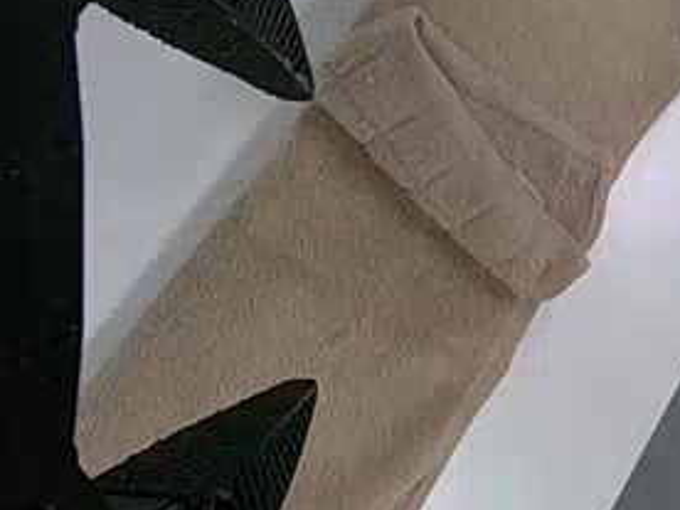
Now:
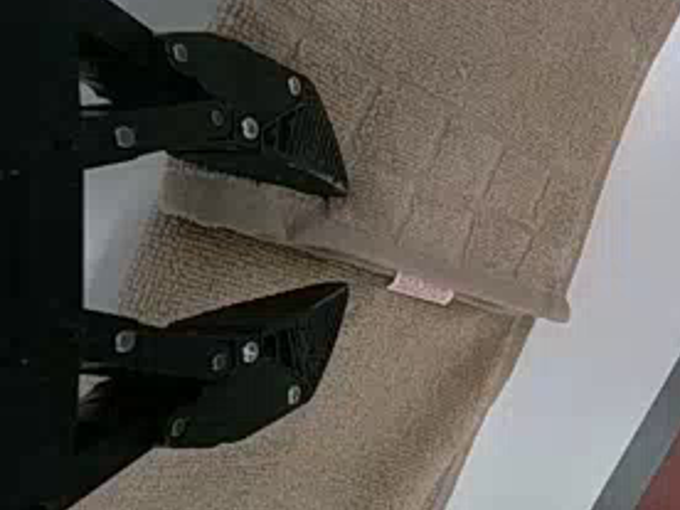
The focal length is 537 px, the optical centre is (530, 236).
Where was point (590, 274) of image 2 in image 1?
[540, 371]
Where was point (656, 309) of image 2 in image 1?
[609, 411]
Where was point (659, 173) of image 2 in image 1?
[603, 284]
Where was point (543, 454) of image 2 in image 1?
out of view
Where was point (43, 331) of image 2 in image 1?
on the gripper
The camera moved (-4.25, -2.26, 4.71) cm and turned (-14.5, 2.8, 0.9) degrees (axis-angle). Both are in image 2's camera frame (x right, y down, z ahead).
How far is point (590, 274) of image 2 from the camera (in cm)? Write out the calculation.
In image 1: (540, 371)
Lens distortion: small
With the camera's turn undone = (540, 371) rotated by (14.5, -2.8, -0.9) degrees = (515, 232)
Shift in x = 515 - 590 = -75 px
Pixels from centre = 515 - 530 = -15 px
Depth = (focal length × move right - pixels from centre × move ahead) / shift = (537 × (-4.25) - (-15) × 4.71) / (-75) = (-2282.25 - (-70.65)) / (-75) = -2211.6 / (-75) = 29.5 cm
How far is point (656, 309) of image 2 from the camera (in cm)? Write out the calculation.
In image 1: (609, 411)
Lens distortion: small
With the camera's turn undone = (609, 411) rotated by (14.5, -2.8, -0.9) degrees = (581, 268)
Shift in x = 581 - 656 = -75 px
Pixels from centre = 581 - 530 = 51 px
Depth = (focal length × move right - pixels from centre × move ahead) / shift = (537 × (-4.25) - 51 × 4.71) / (-75) = (-2282.25 - 240.21) / (-75) = -2522.46 / (-75) = 33.6 cm
